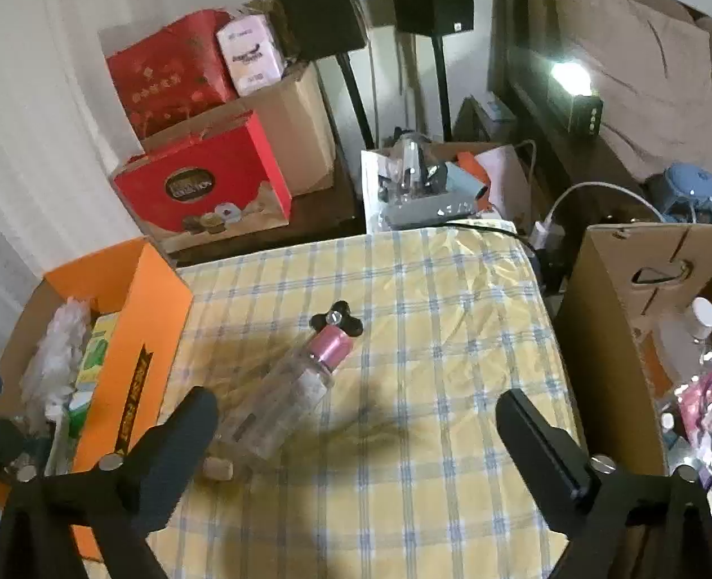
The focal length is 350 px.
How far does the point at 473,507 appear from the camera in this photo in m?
0.186

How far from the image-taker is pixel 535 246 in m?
0.498

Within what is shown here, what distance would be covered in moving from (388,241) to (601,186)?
32.6 centimetres

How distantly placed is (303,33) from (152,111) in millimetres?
347

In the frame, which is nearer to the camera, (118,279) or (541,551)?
(541,551)

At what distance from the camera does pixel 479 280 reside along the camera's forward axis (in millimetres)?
301

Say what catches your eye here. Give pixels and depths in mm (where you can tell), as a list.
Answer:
- orange box [129,344]: 240 mm
- clear bottle [281,401]
- yellow plaid tablecloth [422,322]: 288 mm
- cork [219,468]: 229 mm
- brown cardboard box [619,310]: 190 mm
- small black knob [338,319]: 288 mm

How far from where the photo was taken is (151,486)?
0.198 feet

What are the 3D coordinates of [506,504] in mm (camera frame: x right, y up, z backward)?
(99, -141, -180)

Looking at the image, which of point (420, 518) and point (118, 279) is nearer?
point (420, 518)

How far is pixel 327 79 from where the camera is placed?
855 millimetres

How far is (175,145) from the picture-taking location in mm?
572

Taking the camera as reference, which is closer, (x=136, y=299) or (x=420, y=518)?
(x=420, y=518)

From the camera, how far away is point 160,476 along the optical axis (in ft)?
0.214

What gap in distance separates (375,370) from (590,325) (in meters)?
0.184

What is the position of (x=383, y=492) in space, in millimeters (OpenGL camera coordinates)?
(18, -137, -206)

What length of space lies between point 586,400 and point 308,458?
231 millimetres

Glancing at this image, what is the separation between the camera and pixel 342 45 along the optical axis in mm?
593
